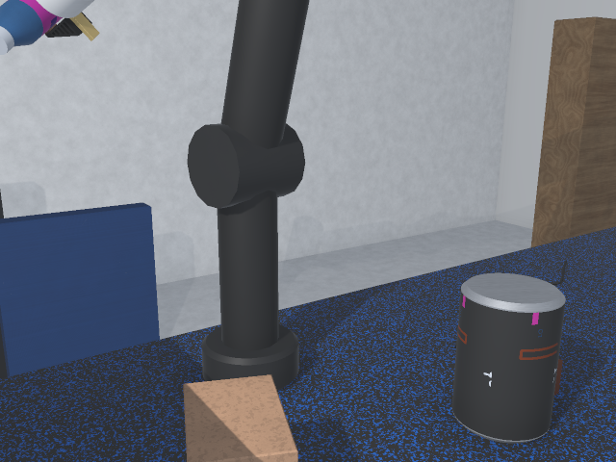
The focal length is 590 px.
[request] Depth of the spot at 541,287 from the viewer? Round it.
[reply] roughly 17 inches
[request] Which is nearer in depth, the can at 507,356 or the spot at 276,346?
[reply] the can at 507,356
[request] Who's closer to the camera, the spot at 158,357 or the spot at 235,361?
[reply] the spot at 235,361
